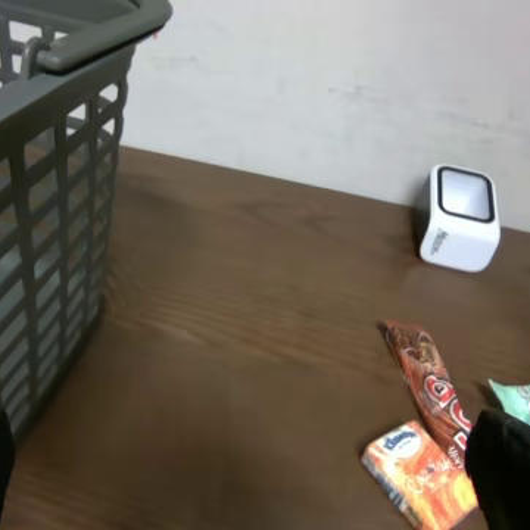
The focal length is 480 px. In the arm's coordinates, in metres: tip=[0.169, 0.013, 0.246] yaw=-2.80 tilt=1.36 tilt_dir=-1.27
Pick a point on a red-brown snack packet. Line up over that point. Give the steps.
Red-brown snack packet: pixel (412, 346)
Going straight down, the gripper lands: below the picture
Gap right in the picture ≈ 0.208 m
Gap up in the picture ≈ 0.255 m
Picture right, in the arm's axes = (cos(yaw), sin(yaw)) = (cos(-2.80), sin(-2.80)) = (-0.942, -0.335)
Picture up, in the arm's axes = (-sin(yaw), cos(yaw)) = (0.335, -0.942)
Move = gap right × picture right + gap up × picture up = 0.208 × (-0.942, -0.335) + 0.255 × (0.335, -0.942) = (-0.111, -0.310) m
Target = tip + move = (0.169, 0.013) + (-0.111, -0.310) = (0.058, -0.297) m
Distance to move = √((-0.111)² + (-0.310)²) = 0.329 m
Lined up before moving (within 0.02 m)? 0.329 ≥ 0.02, so no
